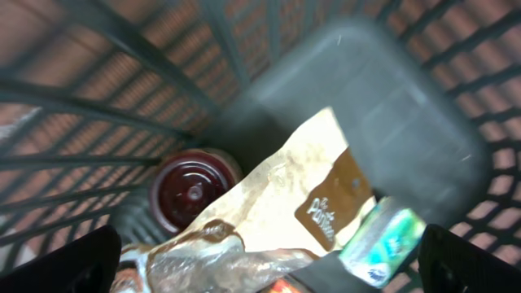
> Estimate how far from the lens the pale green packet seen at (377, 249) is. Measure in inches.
I'd say 9.1 in.
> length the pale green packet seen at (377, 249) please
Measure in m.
It's 0.076 m long.
